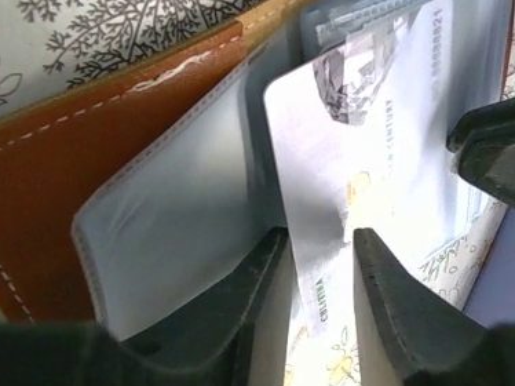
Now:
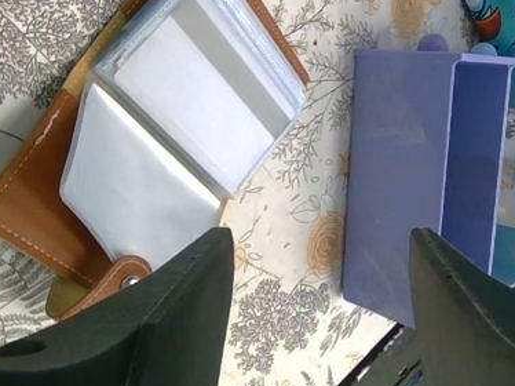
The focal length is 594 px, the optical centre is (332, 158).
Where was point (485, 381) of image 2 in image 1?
on the gripper
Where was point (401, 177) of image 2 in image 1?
out of view
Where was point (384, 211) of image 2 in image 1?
out of view
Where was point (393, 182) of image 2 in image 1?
out of view
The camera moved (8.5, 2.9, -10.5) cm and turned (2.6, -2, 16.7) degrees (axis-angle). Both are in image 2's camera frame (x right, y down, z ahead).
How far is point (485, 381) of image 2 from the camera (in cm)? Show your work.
In image 1: it moves with the camera, so can't triangulate
Estimated depth ~ 7.9 cm
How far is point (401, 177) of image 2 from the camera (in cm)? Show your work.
In image 1: out of view, so can't triangulate
Estimated depth ~ 35.5 cm
